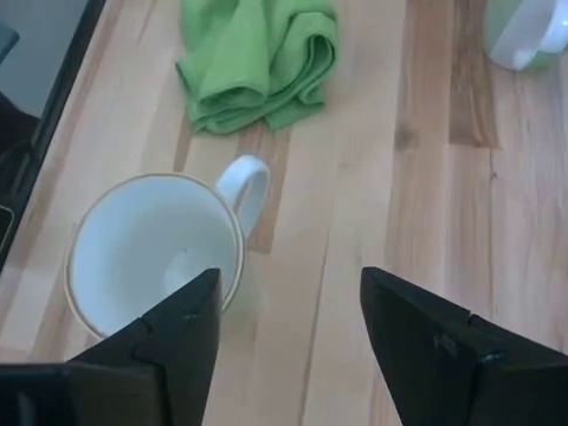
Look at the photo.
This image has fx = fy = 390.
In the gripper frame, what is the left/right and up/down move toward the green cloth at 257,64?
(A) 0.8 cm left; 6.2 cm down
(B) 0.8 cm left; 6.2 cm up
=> (B) 0.8 cm left; 6.2 cm up
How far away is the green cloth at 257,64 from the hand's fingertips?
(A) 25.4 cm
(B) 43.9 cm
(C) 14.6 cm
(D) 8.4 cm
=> (A) 25.4 cm
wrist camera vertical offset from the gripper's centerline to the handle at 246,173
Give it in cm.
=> 0.1 cm up
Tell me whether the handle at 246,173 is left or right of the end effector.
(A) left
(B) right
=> (A) left
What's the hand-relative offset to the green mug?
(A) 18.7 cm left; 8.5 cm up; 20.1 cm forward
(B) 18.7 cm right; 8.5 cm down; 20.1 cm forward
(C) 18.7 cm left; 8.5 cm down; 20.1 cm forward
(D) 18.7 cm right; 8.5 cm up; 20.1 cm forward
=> (D) 18.7 cm right; 8.5 cm up; 20.1 cm forward
